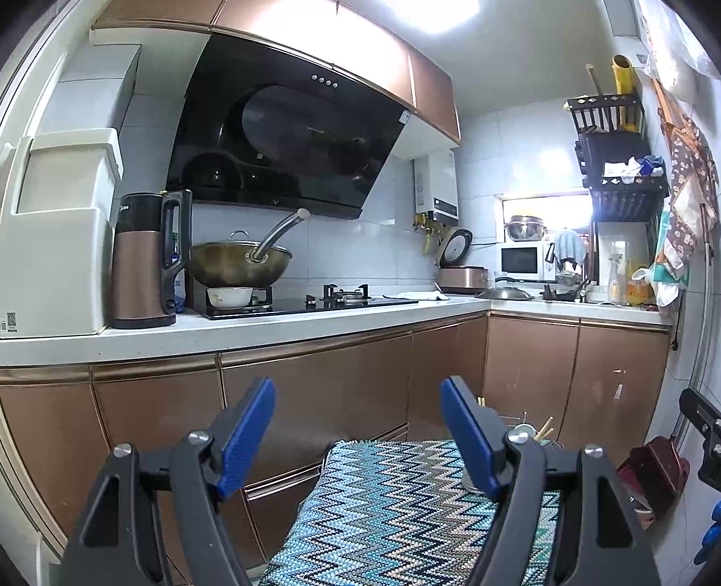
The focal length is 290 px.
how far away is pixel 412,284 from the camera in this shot Approx. 1.75 m.
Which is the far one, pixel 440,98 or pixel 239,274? Pixel 440,98.
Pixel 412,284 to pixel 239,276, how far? Approx. 1.23 m.
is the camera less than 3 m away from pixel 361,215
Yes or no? Yes.
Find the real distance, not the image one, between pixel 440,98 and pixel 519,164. Approx. 0.75 m.
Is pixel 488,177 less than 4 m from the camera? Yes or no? Yes.
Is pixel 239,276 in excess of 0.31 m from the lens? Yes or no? Yes.
